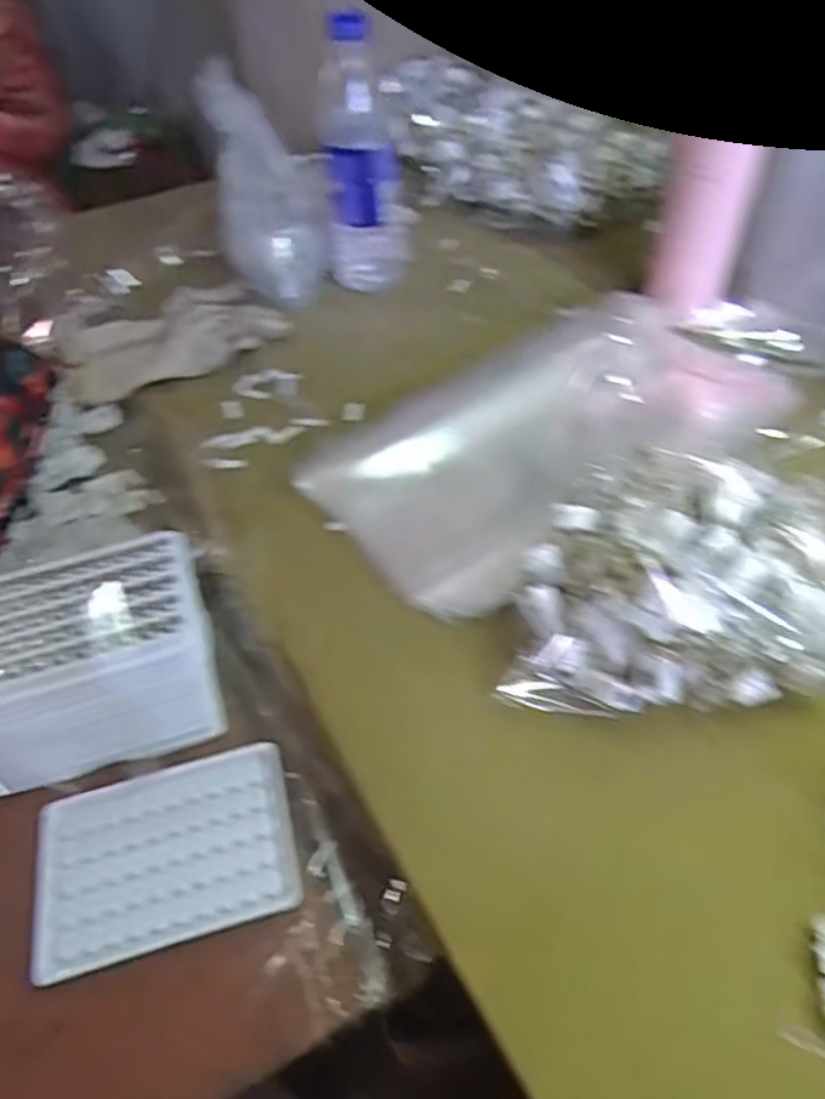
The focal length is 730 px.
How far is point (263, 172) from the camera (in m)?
0.64
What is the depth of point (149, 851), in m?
0.39
